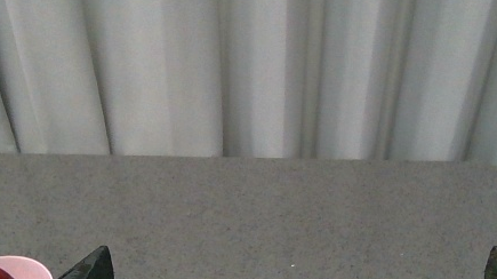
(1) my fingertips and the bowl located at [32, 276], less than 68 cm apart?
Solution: yes
